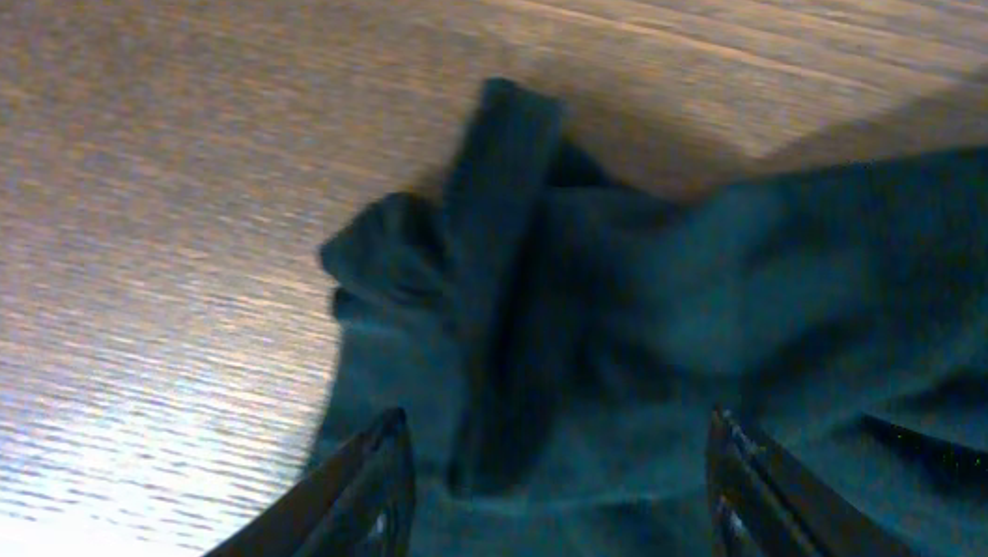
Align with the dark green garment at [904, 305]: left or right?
Right.
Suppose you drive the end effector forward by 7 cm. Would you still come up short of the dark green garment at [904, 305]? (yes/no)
No.
